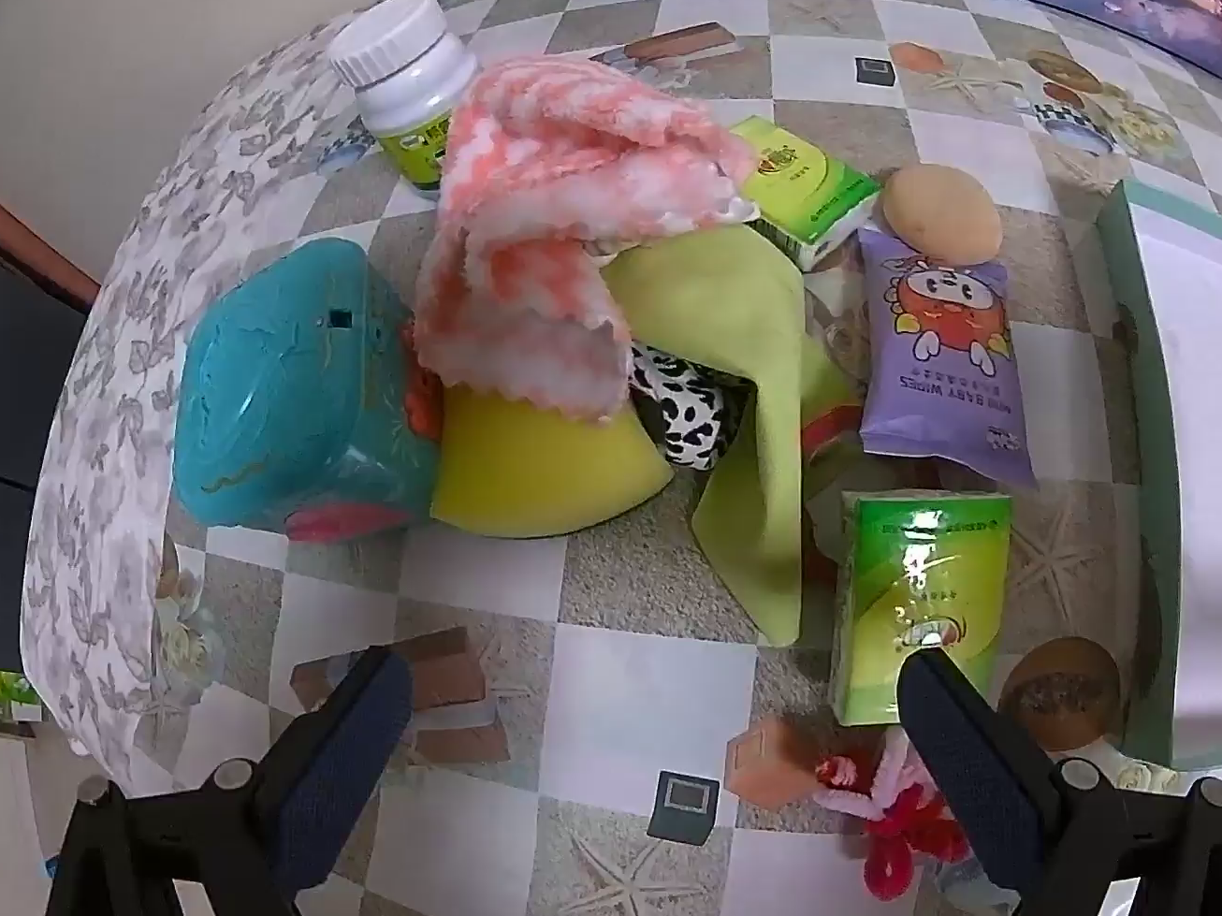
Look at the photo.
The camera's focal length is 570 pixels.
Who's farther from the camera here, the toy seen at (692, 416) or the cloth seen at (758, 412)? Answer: Farther: the toy
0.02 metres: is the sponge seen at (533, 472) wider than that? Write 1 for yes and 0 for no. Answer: 1
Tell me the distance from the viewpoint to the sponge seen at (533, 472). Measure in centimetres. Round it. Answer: I'd estimate 17 centimetres.
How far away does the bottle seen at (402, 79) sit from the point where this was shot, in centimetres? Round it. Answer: About 17 centimetres.
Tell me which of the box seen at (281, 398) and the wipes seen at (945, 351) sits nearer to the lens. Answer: The box, by the look of it.
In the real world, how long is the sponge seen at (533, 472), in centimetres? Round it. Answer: It measures roughly 7 centimetres.
